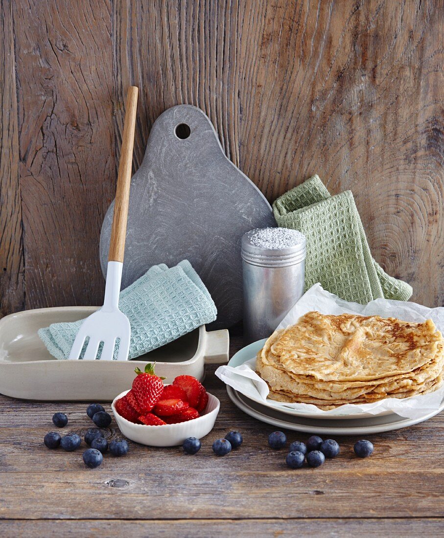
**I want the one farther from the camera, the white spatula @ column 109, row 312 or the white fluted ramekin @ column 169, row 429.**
The white spatula.

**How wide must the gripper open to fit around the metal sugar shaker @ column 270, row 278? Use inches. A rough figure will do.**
3 in.

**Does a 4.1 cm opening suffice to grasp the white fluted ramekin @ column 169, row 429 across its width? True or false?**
False.

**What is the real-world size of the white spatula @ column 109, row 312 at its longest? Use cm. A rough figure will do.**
31 cm.

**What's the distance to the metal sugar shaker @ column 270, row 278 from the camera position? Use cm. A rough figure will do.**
98 cm.

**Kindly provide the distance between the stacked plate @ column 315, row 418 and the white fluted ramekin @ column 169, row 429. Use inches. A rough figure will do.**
6 in.

